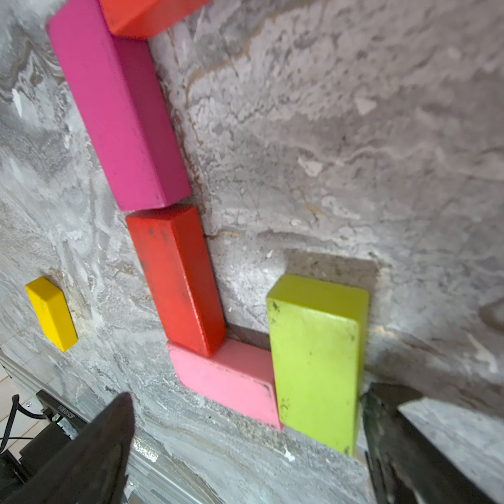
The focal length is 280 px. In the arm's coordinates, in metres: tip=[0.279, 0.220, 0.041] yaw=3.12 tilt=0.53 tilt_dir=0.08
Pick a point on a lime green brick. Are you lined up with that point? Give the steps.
Lime green brick: pixel (314, 363)
Going straight down, the gripper lands at: (273, 374)
Error right in the picture ≈ 0.015 m
Error up in the picture ≈ 0.015 m
Picture right, in the arm's axes = (cos(yaw), sin(yaw)) = (cos(3.12), sin(3.12)) = (-1.000, 0.022)
Picture up, in the arm's axes = (-sin(yaw), cos(yaw)) = (-0.022, -1.000)
Move = error right · picture right + error up · picture up = 0.015 · (-1.000, 0.022) + 0.015 · (-0.022, -1.000) = (-0.015, -0.015) m
Goal = tip + move = (0.279, 0.220) + (-0.015, -0.015) = (0.264, 0.205) m
Length of the move = √((-0.015)² + (-0.015)²) = 0.021 m
Lined up (within 0.02 m)? 0.021 ≥ 0.02, so no
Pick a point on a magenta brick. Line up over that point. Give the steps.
Magenta brick: pixel (122, 109)
Going straight down, the gripper lands at: (273, 374)
Error right in the picture ≈ -0.055 m
Error up in the picture ≈ 0.083 m
Picture right, in the arm's axes = (cos(yaw), sin(yaw)) = (cos(3.12), sin(3.12)) = (-1.000, 0.022)
Picture up, in the arm's axes = (-sin(yaw), cos(yaw)) = (-0.022, -1.000)
Move = error right · picture right + error up · picture up = -0.055 · (-1.000, 0.022) + 0.083 · (-0.022, -1.000) = (0.053, -0.084) m
Goal = tip + move = (0.279, 0.220) + (0.053, -0.084) = (0.332, 0.136) m
Length of the move = √(0.053² + (-0.084)²) = 0.099 m
Lined up already (within 0.02 m)? 0.099 ≥ 0.02, so no
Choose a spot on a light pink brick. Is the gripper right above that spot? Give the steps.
Light pink brick: pixel (227, 380)
Going straight down, the gripper lands at: (273, 374)
Error right in the picture ≈ -0.023 m
Error up in the picture ≈ -0.017 m
Picture right, in the arm's axes = (cos(yaw), sin(yaw)) = (cos(3.12), sin(3.12)) = (-1.000, 0.022)
Picture up, in the arm's axes = (-sin(yaw), cos(yaw)) = (-0.022, -1.000)
Move = error right · picture right + error up · picture up = -0.023 · (-1.000, 0.022) + (-0.017) · (-0.022, -1.000) = (0.023, 0.016) m
Goal = tip + move = (0.279, 0.220) + (0.023, 0.016) = (0.302, 0.236) m
Length of the move = √(0.023² + 0.016²) = 0.028 m
Lined up (within 0.02 m)? 0.028 ≥ 0.02, so no
